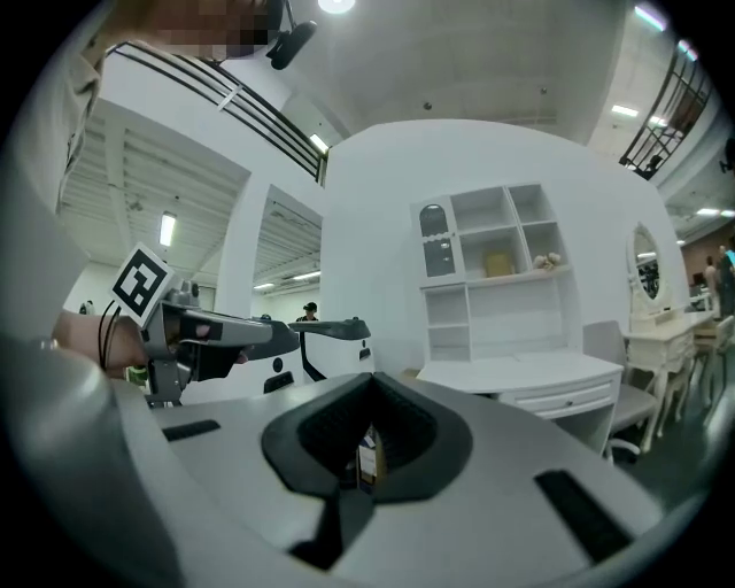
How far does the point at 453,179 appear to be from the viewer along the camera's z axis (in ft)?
4.382

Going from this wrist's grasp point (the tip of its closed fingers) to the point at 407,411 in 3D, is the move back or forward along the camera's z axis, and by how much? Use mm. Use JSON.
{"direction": "back", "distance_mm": 33}

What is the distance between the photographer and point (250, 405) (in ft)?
0.199

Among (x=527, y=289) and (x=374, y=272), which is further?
(x=374, y=272)

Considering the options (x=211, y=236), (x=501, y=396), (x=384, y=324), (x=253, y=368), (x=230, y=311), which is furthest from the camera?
(x=211, y=236)

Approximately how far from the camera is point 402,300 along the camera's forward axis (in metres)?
1.471

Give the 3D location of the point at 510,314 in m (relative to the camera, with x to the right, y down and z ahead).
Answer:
(0.985, 0.167, 1.014)

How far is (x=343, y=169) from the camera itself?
2168mm

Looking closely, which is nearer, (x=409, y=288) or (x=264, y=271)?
(x=409, y=288)

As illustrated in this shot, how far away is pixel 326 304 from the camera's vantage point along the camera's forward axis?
1944mm

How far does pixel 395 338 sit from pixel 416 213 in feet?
3.384

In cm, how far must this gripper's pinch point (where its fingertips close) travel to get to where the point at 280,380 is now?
63.5

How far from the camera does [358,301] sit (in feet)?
5.615

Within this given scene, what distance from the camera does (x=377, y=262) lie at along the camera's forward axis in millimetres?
1655

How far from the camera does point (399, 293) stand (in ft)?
4.907

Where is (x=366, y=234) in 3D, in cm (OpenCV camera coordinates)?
(-2.8, -58.0, 176.5)

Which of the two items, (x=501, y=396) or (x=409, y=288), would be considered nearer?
(x=501, y=396)

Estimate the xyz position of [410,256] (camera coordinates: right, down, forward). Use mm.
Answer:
(358, -294, 1479)

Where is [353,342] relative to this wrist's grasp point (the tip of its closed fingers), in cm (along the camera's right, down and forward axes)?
(-9.9, 28.5, 97.9)

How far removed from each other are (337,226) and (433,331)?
1602 mm

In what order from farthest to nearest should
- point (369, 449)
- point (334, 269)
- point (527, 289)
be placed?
point (334, 269)
point (527, 289)
point (369, 449)

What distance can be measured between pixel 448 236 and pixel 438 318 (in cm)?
61.3

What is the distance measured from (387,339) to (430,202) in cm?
116.8

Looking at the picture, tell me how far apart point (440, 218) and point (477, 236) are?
28.0 centimetres

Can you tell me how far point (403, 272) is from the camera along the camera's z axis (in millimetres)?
1497

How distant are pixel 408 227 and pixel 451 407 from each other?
161.6 centimetres

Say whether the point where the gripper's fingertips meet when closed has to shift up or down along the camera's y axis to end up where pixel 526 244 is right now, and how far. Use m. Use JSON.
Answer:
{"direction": "up", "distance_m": 0.336}
